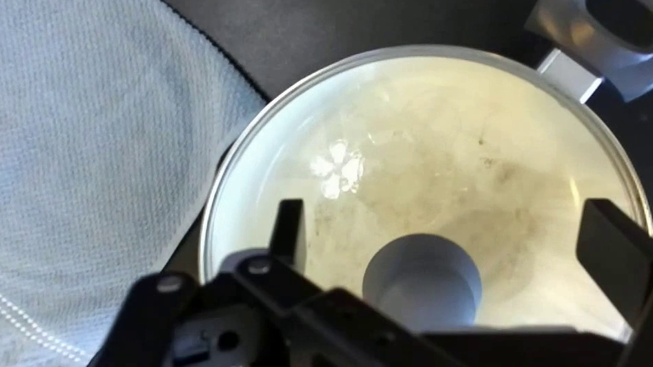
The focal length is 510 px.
Depth to the spot at pixel (435, 291), please. Give it in centimetres. 25.4
Please report the distance between the lens and the knob at (422, 280). Give it in centimetres. 25.7
How far from the camera would you say the spot at pixel (30, 202) is? Give it in centimetres. 40.4
Can you tell how far the spot at pixel (69, 257) is from the camera? Give it in centimetres. 41.1
does the camera sit more than 70cm from the spot at pixel (538, 191)
Write 1 for yes and 0 for no. 0
Need to know if the spot at pixel (475, 301) is further from the camera than the spot at pixel (527, 127). Write 1 for yes and 0 for no. 0
Range to the spot at pixel (56, 15)? Give it in centimetres. 36.9
